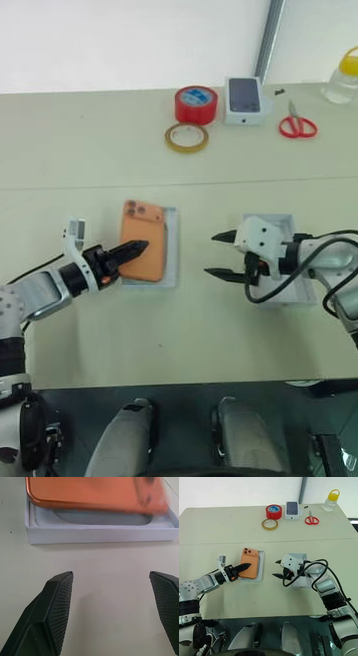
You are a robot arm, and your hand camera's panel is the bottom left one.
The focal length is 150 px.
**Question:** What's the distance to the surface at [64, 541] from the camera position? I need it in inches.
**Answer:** 5.8

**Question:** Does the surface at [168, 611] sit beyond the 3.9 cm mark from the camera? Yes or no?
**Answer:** Yes

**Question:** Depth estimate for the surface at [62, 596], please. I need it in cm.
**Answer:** 7.7

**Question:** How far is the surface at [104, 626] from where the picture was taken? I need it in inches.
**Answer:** 4.1

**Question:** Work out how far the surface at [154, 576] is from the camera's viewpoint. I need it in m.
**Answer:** 0.094

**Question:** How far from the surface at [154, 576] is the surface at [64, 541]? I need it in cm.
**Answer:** 9.1

